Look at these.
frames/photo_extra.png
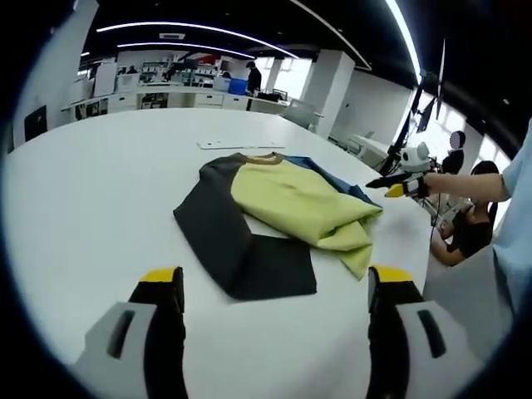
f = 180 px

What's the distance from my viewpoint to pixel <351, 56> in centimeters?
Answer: 319
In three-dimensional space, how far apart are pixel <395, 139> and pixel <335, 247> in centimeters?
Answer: 492
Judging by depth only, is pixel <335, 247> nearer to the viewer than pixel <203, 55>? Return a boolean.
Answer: true
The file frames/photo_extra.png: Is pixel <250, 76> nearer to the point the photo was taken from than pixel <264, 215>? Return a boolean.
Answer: false
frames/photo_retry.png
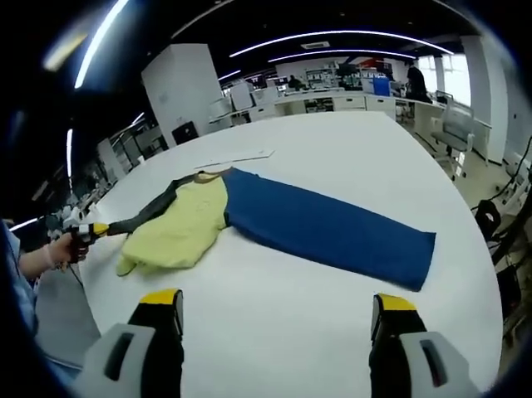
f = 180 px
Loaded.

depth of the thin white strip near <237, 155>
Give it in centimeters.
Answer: 55
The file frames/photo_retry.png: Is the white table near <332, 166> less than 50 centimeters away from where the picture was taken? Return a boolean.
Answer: true
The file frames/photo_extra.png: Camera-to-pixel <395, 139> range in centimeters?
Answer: 369
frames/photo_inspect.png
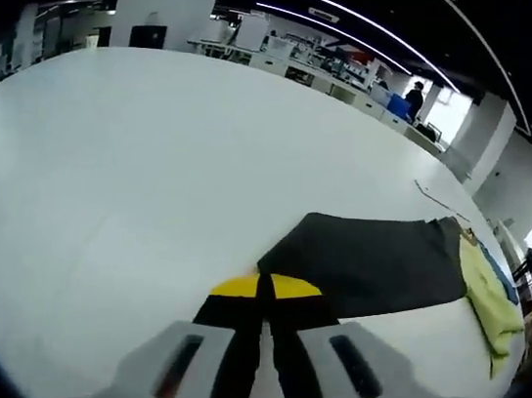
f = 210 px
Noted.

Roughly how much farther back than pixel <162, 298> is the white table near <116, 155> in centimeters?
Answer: 6
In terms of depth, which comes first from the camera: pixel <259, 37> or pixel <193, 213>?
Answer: pixel <193, 213>
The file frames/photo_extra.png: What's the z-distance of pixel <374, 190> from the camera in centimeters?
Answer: 52
